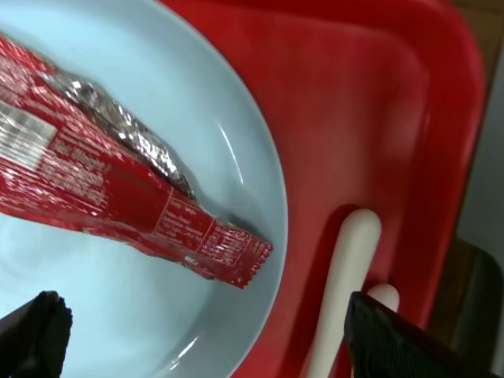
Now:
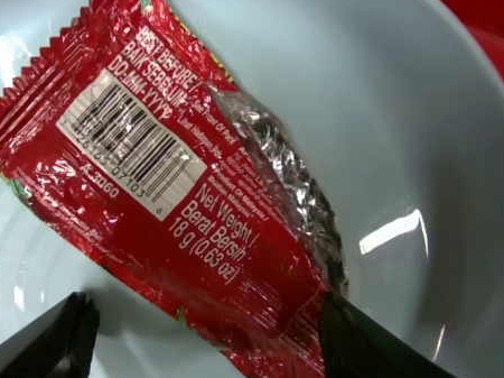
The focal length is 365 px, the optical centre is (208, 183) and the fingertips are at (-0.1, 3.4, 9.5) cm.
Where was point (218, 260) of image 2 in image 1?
[86, 189]
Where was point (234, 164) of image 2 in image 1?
[74, 121]
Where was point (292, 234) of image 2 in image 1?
[133, 157]
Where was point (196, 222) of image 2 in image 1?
[59, 166]
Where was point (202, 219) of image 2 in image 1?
[63, 163]
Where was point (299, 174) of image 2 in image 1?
[122, 115]
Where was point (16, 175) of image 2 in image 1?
out of view
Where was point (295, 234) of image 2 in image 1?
[134, 157]
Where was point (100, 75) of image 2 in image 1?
out of view
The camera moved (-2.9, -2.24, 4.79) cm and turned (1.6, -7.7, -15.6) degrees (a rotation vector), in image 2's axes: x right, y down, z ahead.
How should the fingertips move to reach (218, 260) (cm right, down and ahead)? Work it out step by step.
In image 1: (86, 189)
Lens distortion: small
Corrected for the turn = (86, 189) rotated by (-1.6, 7.7, 15.6) degrees = (139, 173)
Parallax in y = 173 - 260 = -87 px
Pixels from centre = 173 - 183 = -10 px
Depth = (focal length * move down - pixels from centre * move ahead) / parallax = (365 * (-2.24) - (-10) * 4.79) / (-87) = (-817.6 - (-47.9)) / (-87) = -769.7 / (-87) = 8.8 cm
Right of the camera = (x - centre x) * depth / focal length = (218 - 208) * 8.8 / 365 = 0.2 cm
Down from the camera = (y - centre y) * depth / focal length = (260 - 183) * 8.8 / 365 = 1.9 cm
Offset = (right, down, depth) - fingertips = (0.2, 1.9, 8.8) - (-0.1, 3.4, 9.5) = (0.3, -1.5, -0.7) cm
Is that point where the fingertips would close? maybe
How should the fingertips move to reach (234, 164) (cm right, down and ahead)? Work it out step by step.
In image 1: (74, 121)
Lens distortion: small
Corrected for the turn = (74, 121) rotated by (-1.6, 7.7, 15.6) degrees = (146, 107)
Parallax in x = 146 - 234 = -88 px
Pixels from centre = 146 - 208 = -62 px
Depth = (focal length * move right - pixels from centre * move ahead) / parallax = (365 * (-2.9) - (-62) * 4.79) / (-88) = (-1058.5 - (-296.98)) / (-88) = -761.52 / (-88) = 8.7 cm
Right of the camera = (x - centre x) * depth / focal length = (234 - 208) * 8.7 / 365 = 0.6 cm
Down from the camera = (y - centre y) * depth / focal length = (164 - 183) * 8.7 / 365 = -0.5 cm
Offset = (right, down, depth) - fingertips = (0.6, -0.5, 8.7) - (-0.1, 3.4, 9.5) = (0.7, -3.9, -0.8) cm
Is that point where the fingertips would close? no
